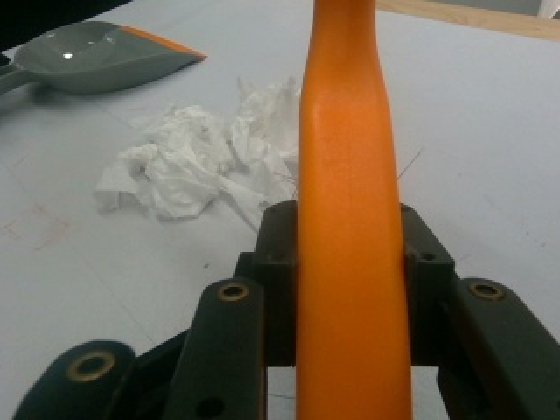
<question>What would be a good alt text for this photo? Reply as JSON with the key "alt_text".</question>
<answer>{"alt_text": "A black gripper holds an orange handle over a pale surface, with crumpled white tissue and a grey dustpan behind it."}</answer>
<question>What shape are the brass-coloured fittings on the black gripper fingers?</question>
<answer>Round rings</answer>
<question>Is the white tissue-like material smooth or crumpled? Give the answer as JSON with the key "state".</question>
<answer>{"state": "crumpled"}</answer>
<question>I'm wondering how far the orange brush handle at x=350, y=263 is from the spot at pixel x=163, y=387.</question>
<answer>40 mm.</answer>
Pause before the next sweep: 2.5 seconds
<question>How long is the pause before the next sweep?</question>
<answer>The pause before the next sweep is 2.5 seconds.</answer>
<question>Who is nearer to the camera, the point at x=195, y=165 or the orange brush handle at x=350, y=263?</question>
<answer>The orange brush handle.</answer>
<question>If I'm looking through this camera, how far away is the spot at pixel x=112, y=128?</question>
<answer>334 mm.</answer>
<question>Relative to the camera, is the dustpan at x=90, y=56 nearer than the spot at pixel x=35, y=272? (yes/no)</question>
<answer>No.</answer>
